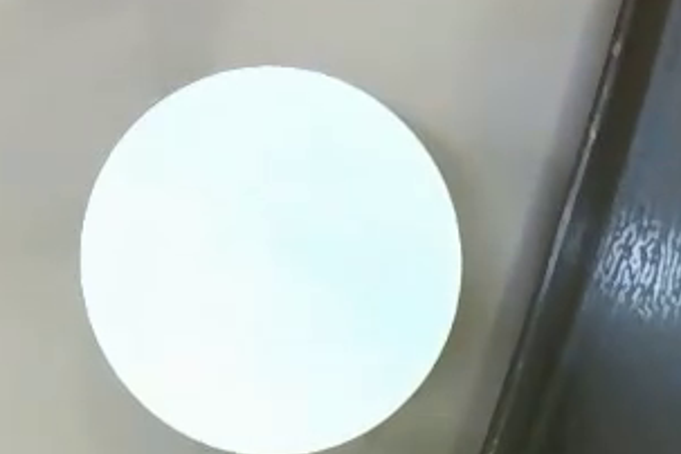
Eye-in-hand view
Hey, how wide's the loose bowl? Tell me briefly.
Probably around 11.3 cm.
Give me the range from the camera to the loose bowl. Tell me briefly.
Looks like 22.7 cm.
